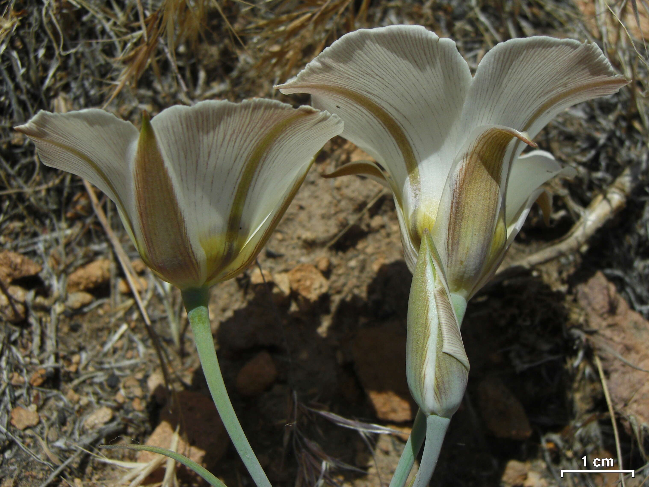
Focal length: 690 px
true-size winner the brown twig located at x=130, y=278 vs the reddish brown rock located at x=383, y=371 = The brown twig.
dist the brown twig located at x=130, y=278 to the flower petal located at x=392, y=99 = 6.5 centimetres.
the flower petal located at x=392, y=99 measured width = 2.3 centimetres.
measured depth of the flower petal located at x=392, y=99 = 9.7 centimetres.
